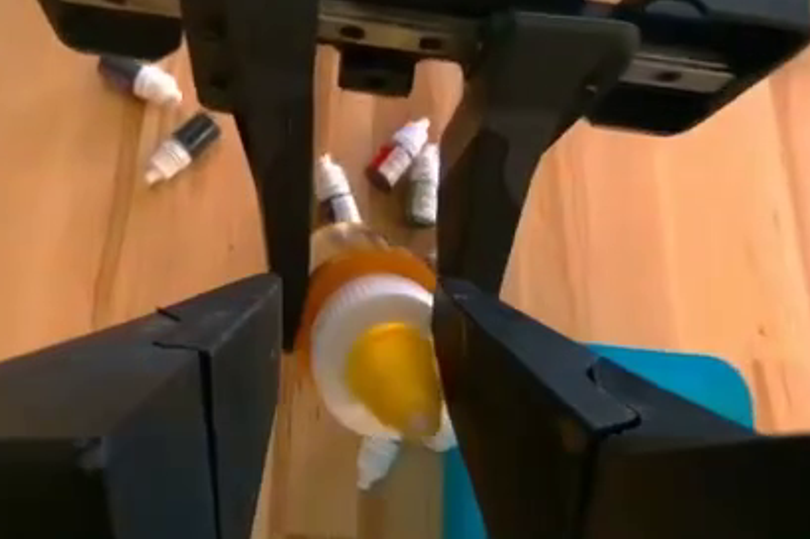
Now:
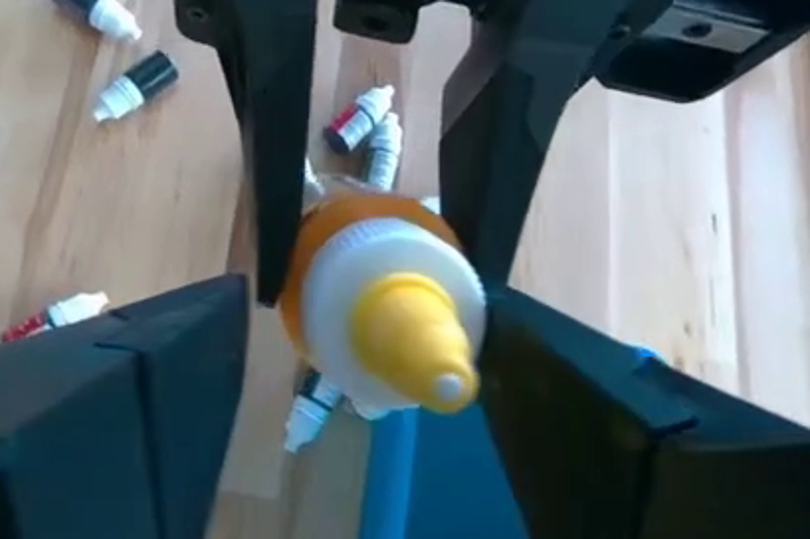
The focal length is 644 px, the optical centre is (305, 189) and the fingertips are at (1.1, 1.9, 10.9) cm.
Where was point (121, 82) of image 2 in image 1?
[169, 144]
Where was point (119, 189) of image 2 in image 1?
[175, 244]
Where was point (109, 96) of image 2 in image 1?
[159, 158]
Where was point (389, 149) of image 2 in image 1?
[429, 180]
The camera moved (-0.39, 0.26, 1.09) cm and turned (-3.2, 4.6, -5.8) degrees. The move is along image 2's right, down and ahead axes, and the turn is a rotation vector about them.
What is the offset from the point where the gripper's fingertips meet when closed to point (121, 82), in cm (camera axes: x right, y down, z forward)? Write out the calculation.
Same point in image 1: (169, 144)
Lens distortion: small
Without the rotation = (169, 144) rotated by (3.2, -4.6, 5.8) degrees = (120, 90)
Parallax in y = 90 - 82 = 8 px, too small to triangulate
Estimated depth ~ 32.4 cm
Right of the camera = (x - centre x) * depth / focal length = (121 - 305) * 32.4 / 644 = -9.3 cm
Down from the camera = (y - centre y) * depth / focal length = (82 - 189) * 32.4 / 644 = -5.4 cm
From the fingertips = (right, down, depth) - fingertips = (-9.3, -5.4, 32.4) - (1.1, 1.9, 10.9) = (-10.4, -7.3, 21.5) cm
Would the fingertips close on that exact spot? no
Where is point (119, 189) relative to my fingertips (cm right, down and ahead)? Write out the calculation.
Same point in image 1: (175, 244)
Lens distortion: small
Without the rotation = (175, 244) rotated by (3.2, -4.6, 5.8) degrees = (117, 192)
Parallax in y = 192 - 189 = 3 px, too small to triangulate
Estimated depth ~ 32.6 cm
Right of the camera = (x - centre x) * depth / focal length = (119 - 305) * 32.6 / 644 = -9.4 cm
Down from the camera = (y - centre y) * depth / focal length = (189 - 189) * 32.6 / 644 = 0.0 cm
From the fingertips = (right, down, depth) - fingertips = (-9.4, 0.0, 32.6) - (1.1, 1.9, 10.9) = (-10.5, -1.9, 21.7) cm
Would the fingertips close on that exact spot? no
